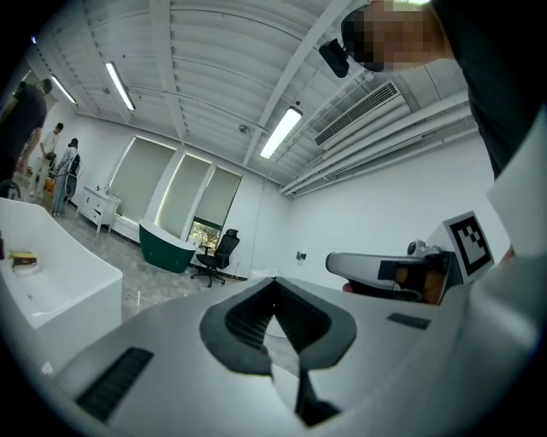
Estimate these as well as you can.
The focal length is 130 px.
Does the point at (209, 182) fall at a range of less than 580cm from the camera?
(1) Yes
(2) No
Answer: (1)
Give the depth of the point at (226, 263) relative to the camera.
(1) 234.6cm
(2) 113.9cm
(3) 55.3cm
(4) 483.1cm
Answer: (1)
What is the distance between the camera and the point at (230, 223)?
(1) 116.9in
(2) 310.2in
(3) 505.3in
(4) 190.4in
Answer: (1)
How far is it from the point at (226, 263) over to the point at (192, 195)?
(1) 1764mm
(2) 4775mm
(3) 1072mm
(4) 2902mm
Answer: (1)
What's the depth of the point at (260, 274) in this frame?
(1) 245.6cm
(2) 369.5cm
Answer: (1)
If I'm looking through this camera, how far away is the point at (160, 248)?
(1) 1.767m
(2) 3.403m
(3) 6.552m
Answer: (1)
